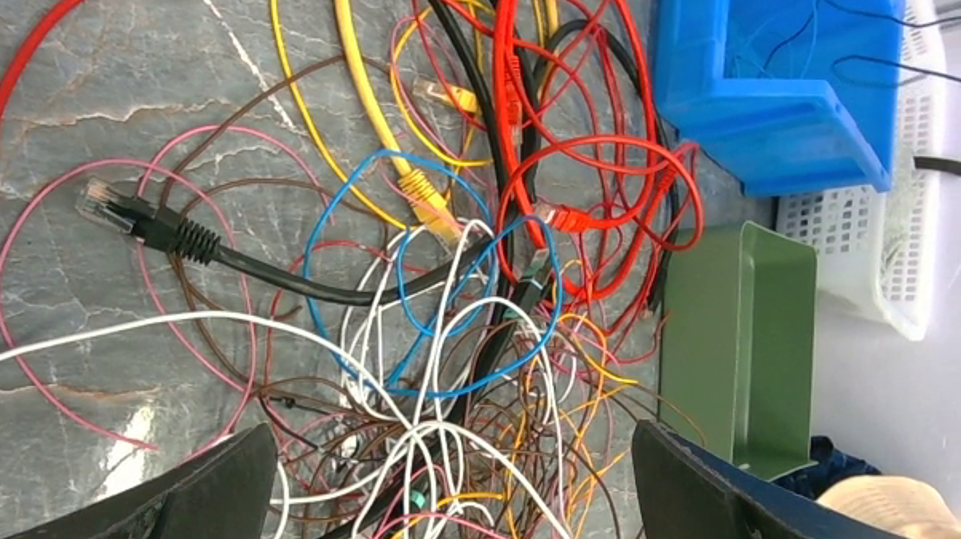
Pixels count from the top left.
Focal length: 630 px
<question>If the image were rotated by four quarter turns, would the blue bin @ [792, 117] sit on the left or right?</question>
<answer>right</answer>
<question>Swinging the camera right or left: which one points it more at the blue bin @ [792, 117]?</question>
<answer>right</answer>
